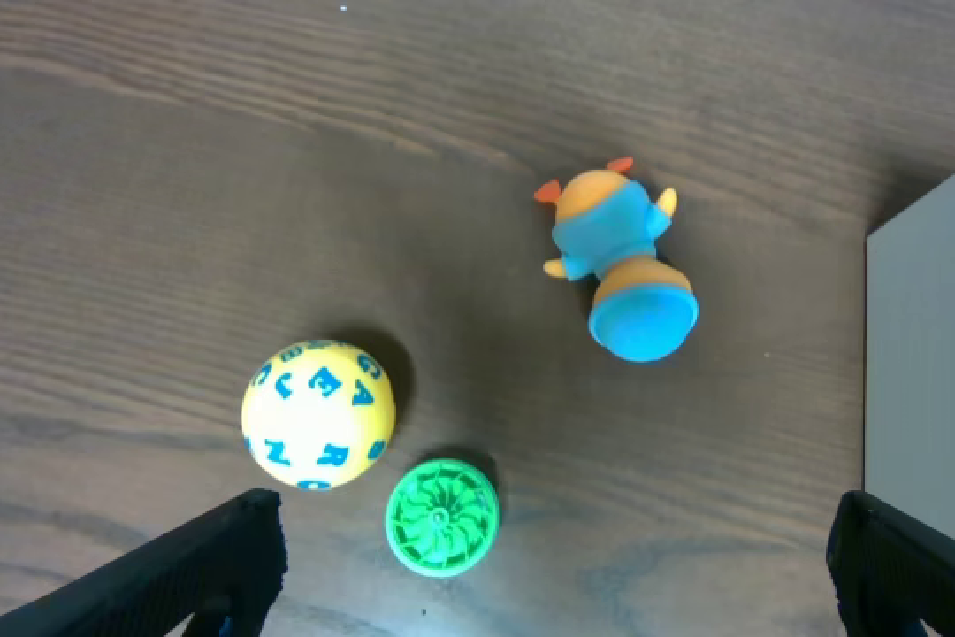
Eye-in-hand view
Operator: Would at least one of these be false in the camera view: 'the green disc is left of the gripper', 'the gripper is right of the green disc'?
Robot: no
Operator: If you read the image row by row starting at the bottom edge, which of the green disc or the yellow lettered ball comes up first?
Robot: the green disc
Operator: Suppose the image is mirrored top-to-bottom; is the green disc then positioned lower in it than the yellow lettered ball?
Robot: no
